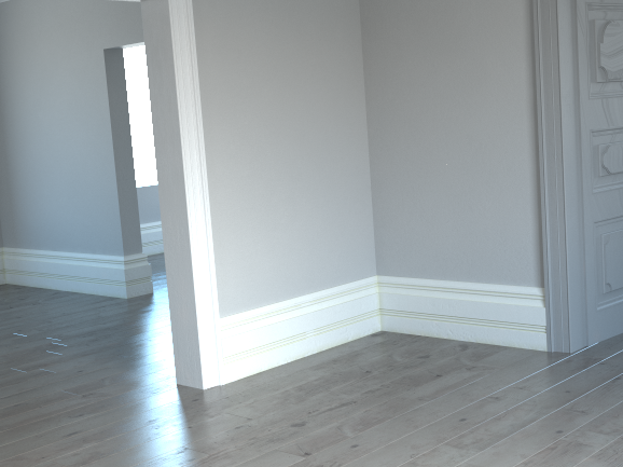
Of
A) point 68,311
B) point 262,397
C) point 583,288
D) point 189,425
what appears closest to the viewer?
point 189,425

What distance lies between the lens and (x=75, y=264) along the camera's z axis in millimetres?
8466

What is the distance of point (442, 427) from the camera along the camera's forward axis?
424 centimetres

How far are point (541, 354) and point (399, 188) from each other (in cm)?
136

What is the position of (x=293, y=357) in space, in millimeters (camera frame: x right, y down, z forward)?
(-105, 725, 5581)

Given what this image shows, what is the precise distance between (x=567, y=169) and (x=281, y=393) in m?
1.96

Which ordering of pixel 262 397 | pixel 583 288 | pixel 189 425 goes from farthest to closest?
1. pixel 583 288
2. pixel 262 397
3. pixel 189 425

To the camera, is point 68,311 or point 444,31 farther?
point 68,311

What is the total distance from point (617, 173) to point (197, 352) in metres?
2.61

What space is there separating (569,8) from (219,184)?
2.11m

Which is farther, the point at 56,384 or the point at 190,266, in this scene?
the point at 56,384

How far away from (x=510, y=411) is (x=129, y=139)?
4667 millimetres

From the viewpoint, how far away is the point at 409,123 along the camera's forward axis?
5866 millimetres

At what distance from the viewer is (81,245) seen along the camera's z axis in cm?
843

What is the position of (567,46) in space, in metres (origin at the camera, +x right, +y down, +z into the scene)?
(1.37, -1.00, 5.19)

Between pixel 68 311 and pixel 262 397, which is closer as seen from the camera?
pixel 262 397

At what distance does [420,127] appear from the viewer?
5811mm

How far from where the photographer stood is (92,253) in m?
8.32

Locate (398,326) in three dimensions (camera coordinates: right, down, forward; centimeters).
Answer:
(55, 59, 609)

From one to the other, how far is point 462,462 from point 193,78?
2394mm

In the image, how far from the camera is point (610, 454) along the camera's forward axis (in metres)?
3.79

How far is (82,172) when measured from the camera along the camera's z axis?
825cm

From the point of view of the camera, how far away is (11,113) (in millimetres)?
8896
